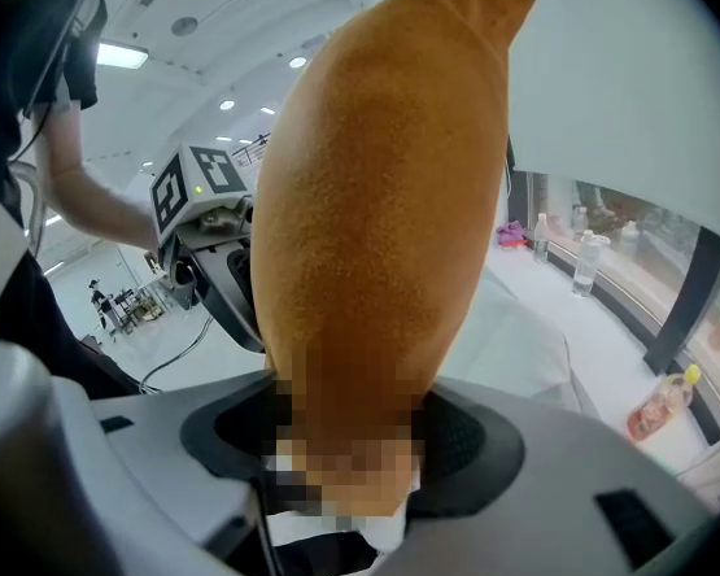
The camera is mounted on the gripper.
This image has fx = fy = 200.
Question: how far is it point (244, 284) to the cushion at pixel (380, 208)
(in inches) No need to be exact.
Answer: 5

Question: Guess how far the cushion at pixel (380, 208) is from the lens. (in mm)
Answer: 60

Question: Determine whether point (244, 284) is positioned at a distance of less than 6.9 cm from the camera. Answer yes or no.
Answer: No

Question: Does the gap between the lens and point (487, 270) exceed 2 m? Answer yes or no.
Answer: No

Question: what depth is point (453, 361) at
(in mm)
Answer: 623

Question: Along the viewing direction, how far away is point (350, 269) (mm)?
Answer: 68

